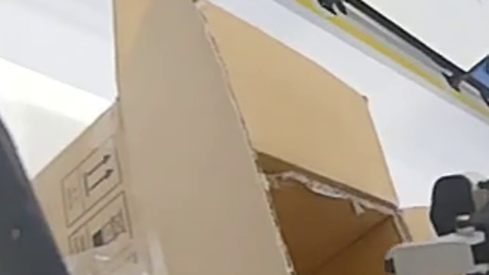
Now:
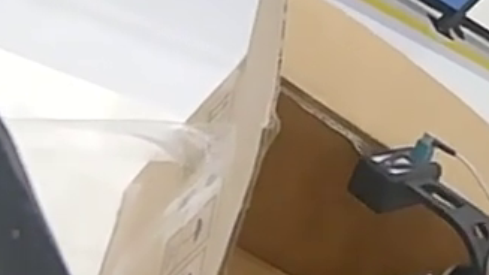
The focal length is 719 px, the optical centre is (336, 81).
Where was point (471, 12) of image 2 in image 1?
out of view
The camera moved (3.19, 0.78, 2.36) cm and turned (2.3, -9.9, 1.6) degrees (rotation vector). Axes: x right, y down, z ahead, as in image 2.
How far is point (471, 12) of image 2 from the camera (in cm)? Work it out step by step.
Same point in image 1: out of view, so can't triangulate
Depth ≈ 358.1 cm
